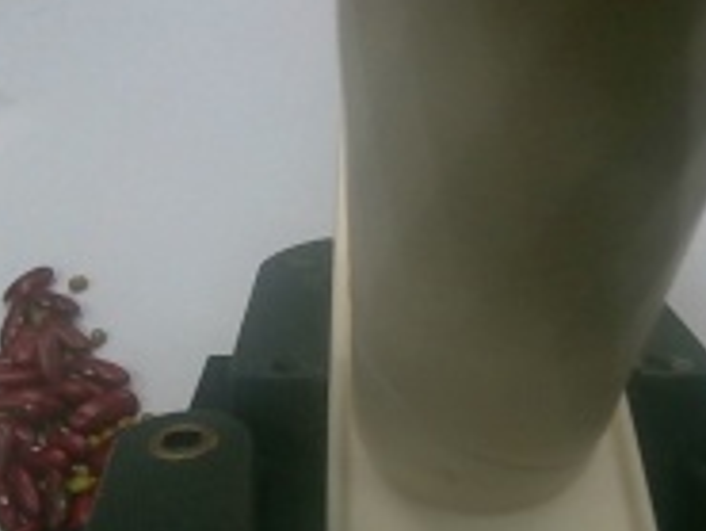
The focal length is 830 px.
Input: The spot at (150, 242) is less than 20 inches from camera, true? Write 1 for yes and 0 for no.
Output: 1
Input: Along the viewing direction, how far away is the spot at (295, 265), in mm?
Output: 108
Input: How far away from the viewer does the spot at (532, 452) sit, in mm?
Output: 73
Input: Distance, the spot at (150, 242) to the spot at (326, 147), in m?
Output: 0.063
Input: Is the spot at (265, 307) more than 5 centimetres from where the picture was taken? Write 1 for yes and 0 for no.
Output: 1
